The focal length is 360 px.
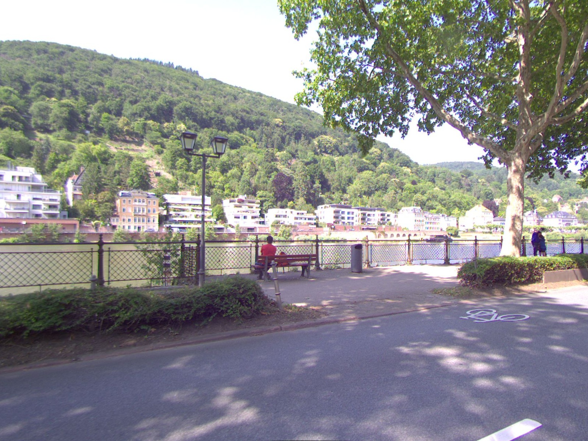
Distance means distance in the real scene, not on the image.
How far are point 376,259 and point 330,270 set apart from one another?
372 cm

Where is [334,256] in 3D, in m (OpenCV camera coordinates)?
(1.74, 1.46, 15.22)

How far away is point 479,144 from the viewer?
13942 millimetres

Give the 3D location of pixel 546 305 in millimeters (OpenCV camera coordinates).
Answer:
(5140, 1671, 7146)

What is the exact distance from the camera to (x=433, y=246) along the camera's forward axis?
17.1 meters

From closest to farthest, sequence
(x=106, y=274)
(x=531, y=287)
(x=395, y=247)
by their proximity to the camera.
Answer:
1. (x=106, y=274)
2. (x=531, y=287)
3. (x=395, y=247)

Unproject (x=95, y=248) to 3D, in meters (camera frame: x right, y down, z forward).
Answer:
(-4.60, 0.62, 8.60)

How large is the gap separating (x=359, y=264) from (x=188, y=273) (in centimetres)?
717

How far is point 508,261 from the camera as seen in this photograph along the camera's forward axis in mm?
9717

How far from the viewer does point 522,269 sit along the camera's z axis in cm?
1002

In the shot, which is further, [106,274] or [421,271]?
[421,271]

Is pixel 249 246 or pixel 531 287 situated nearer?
pixel 531 287

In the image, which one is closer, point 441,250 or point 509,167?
point 509,167

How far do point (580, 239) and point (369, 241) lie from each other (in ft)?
60.2

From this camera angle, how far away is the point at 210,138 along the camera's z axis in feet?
31.6

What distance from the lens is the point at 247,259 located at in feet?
40.9

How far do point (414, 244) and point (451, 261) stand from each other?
72.0 inches

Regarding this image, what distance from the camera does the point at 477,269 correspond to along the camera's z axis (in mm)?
9045

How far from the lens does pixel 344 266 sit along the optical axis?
45.5 ft

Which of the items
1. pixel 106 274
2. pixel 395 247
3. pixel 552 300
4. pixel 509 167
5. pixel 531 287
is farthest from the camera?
pixel 395 247

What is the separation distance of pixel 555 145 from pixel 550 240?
768cm

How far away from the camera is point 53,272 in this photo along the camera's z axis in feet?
27.0

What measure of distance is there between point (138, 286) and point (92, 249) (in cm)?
131
